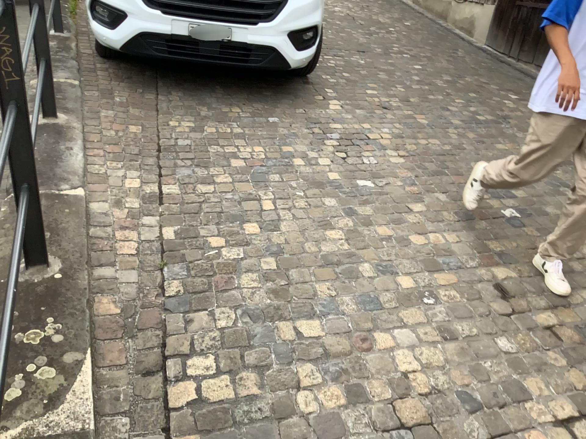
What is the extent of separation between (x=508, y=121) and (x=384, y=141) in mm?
1682

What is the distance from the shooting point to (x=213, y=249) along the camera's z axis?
7.38 ft

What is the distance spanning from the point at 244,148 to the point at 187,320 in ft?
5.30

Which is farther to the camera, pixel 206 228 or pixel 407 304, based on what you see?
pixel 206 228

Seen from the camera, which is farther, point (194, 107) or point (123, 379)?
point (194, 107)

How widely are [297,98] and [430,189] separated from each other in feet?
5.52

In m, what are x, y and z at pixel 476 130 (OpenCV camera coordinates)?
(1.60, -0.76, 4.13)

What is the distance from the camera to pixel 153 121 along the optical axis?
11.1ft

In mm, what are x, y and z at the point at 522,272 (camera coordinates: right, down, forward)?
(1138, 255, 2363)

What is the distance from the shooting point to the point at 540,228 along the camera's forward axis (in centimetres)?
275

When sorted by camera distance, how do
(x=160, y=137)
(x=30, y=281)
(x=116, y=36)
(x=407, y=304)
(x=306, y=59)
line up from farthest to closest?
(x=306, y=59)
(x=116, y=36)
(x=160, y=137)
(x=407, y=304)
(x=30, y=281)

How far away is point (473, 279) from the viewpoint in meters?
2.27

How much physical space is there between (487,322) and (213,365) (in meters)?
1.15

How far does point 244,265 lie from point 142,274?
1.45 feet

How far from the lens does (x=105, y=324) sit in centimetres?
174

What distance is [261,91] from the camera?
168 inches

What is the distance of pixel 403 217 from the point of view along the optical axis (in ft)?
8.84

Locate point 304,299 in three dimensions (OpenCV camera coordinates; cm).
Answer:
(7, 33, 202)

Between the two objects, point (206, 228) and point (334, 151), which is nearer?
point (206, 228)

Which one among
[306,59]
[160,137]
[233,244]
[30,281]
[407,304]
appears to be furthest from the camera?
[306,59]

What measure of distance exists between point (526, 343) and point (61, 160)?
2.45m

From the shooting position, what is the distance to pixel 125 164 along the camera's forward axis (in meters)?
2.79

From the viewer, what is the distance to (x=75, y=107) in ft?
10.9
